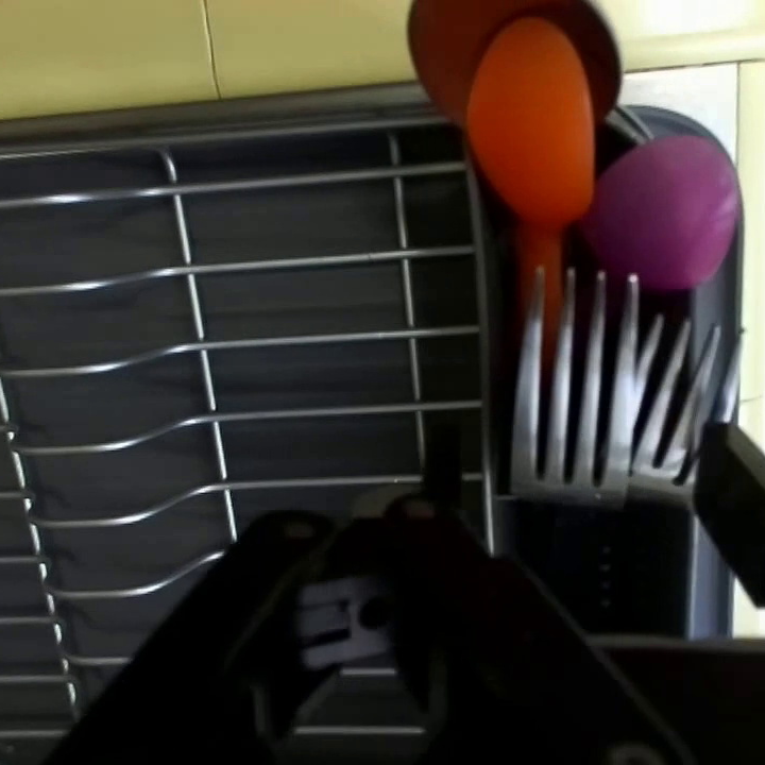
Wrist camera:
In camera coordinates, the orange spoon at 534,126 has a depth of 16.2 centimetres.
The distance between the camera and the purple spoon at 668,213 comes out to 16.7 centimetres.
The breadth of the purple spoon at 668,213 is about 3.2 centimetres.
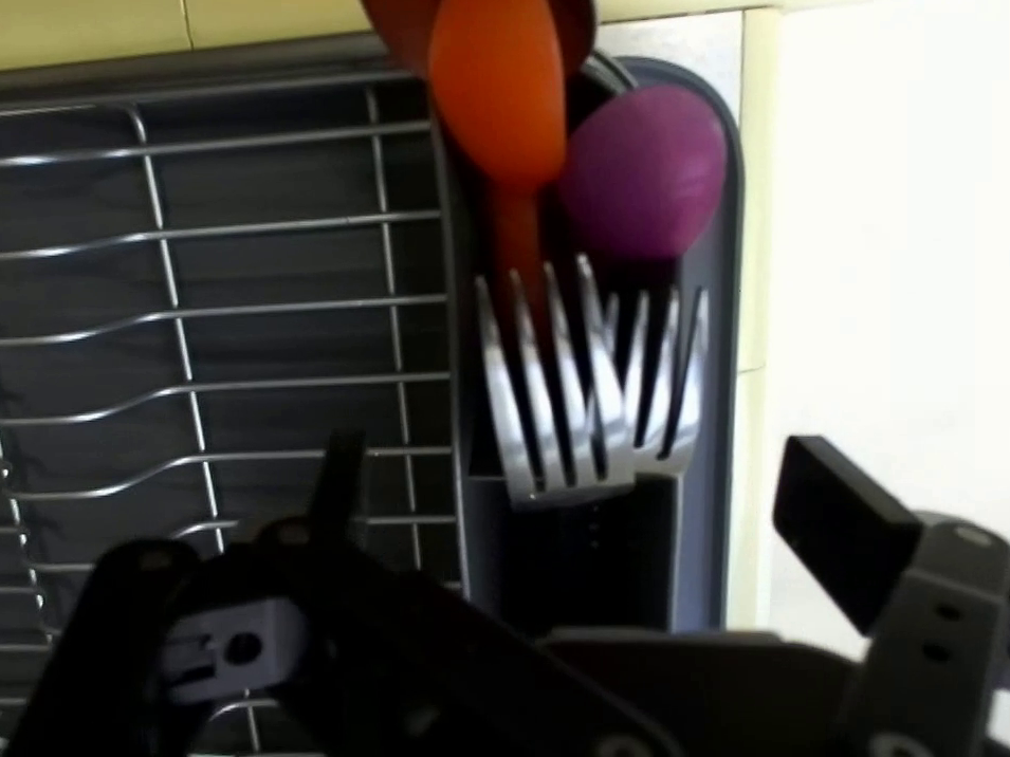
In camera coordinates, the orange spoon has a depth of 14.8 centimetres.
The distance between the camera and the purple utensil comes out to 15.0 centimetres.
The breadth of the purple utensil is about 3.2 centimetres.
